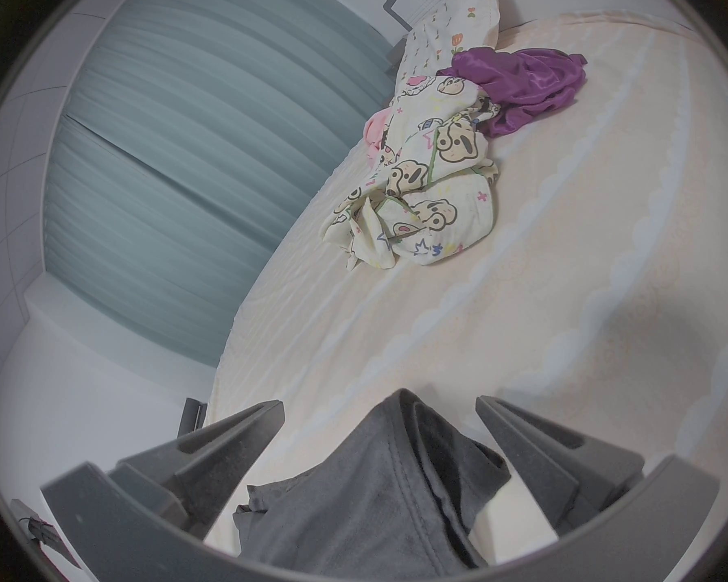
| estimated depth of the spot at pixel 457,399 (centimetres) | 11 |
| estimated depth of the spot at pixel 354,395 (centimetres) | 17 |
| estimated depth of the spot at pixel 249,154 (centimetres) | 111 |
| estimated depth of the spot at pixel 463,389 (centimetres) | 11 |
